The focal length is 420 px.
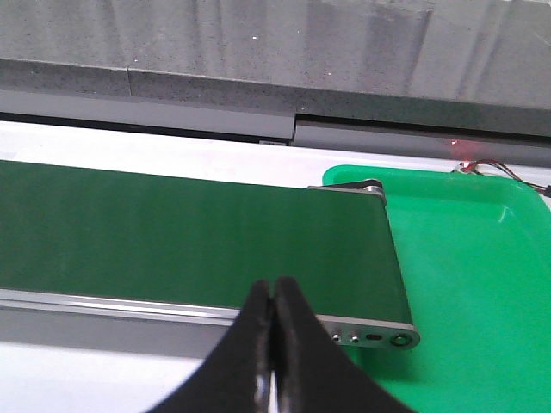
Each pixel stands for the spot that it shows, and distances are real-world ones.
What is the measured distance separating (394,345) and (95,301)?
221 millimetres

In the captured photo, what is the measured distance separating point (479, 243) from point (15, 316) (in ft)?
1.51

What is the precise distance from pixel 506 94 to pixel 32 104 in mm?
652

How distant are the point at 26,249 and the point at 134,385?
135mm

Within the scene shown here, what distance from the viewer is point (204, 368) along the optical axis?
7.2 cm

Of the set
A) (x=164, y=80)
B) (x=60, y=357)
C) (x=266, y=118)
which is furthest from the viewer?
(x=266, y=118)

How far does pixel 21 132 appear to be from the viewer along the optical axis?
1.918 ft

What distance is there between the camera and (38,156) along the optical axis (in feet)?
1.79

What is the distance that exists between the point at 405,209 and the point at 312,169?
0.13 meters

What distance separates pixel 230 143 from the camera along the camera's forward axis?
1.993 feet

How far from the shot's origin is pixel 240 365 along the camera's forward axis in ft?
0.24

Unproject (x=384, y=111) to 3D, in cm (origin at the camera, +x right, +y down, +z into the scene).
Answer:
(14.9, -11.3, 56.7)

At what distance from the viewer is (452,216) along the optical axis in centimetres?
51.6

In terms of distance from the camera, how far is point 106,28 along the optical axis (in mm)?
653

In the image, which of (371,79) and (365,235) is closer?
(365,235)

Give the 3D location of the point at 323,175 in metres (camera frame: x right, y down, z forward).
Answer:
(0.061, -0.025, 0.514)

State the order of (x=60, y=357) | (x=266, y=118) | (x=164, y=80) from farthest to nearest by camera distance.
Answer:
(x=266, y=118) > (x=164, y=80) > (x=60, y=357)

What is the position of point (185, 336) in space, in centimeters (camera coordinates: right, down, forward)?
(-7.2, 11.6, 35.1)

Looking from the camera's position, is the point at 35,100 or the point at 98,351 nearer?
the point at 98,351

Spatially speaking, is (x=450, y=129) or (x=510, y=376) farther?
(x=450, y=129)

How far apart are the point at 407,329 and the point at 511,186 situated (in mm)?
314

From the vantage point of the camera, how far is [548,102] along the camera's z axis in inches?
22.51

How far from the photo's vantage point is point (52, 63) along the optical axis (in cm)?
54.3
